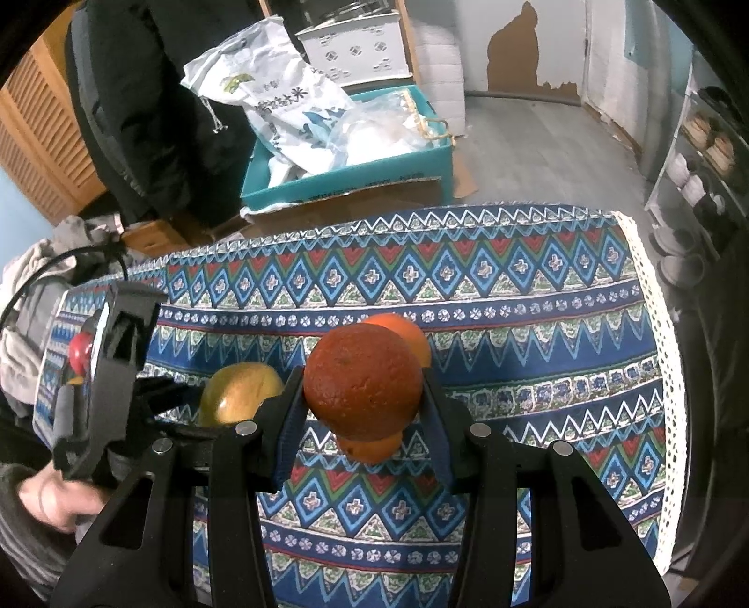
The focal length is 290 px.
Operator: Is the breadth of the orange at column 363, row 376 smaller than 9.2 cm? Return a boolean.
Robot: True
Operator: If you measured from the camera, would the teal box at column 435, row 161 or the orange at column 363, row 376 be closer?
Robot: orange
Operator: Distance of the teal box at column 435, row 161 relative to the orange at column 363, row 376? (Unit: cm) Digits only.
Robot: 39.9
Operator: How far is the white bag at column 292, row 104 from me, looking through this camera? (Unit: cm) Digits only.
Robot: 42.2
